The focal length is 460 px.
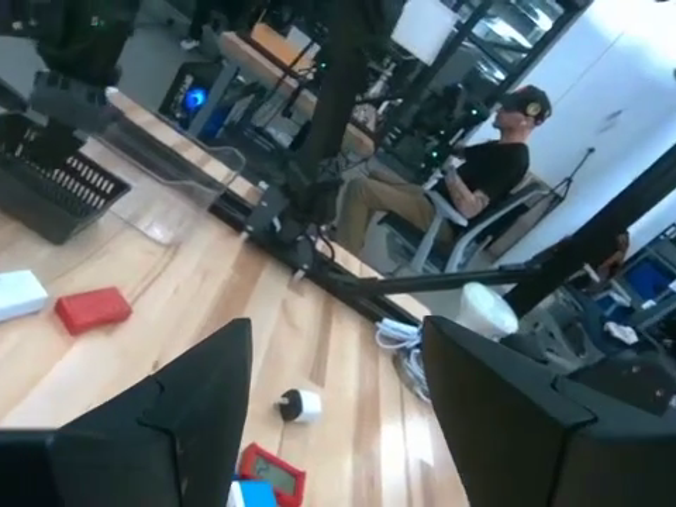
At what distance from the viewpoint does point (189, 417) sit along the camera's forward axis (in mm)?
62

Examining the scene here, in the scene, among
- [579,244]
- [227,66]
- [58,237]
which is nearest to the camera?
[58,237]

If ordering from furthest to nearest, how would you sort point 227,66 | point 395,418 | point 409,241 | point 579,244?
1. point 409,241
2. point 227,66
3. point 579,244
4. point 395,418

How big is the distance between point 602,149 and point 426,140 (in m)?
2.248

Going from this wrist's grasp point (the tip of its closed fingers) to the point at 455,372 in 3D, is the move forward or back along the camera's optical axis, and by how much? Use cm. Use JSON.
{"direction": "back", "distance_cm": 2.0}

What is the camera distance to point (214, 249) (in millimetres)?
640

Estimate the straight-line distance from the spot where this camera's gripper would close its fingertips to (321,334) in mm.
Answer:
557

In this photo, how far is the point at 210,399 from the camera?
0.070 meters

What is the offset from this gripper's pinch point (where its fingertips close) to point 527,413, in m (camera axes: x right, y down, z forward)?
(0.026, 0.003, -0.042)

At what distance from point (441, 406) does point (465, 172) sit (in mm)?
2392

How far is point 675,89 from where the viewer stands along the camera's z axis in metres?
3.972

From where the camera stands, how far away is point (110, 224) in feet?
1.760

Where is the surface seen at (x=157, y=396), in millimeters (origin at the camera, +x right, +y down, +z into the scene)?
(-26, 21, 64)

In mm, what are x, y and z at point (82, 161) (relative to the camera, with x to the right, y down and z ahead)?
(-301, -109, 514)

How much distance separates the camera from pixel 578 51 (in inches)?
157.04

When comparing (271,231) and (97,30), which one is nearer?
(97,30)

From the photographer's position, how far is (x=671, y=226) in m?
4.538

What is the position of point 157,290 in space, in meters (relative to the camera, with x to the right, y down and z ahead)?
(-0.207, 0.043, 0.506)

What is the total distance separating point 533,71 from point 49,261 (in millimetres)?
4459

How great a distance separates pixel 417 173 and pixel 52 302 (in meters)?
2.455

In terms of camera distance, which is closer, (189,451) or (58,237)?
(189,451)

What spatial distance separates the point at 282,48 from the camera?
2.154 metres

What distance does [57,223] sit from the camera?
0.444m

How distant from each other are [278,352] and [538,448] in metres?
0.520

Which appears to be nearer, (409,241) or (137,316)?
(137,316)

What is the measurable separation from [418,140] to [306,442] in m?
2.624

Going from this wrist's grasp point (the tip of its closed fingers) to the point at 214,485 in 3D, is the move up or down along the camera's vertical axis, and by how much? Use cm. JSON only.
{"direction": "down", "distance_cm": 1.9}
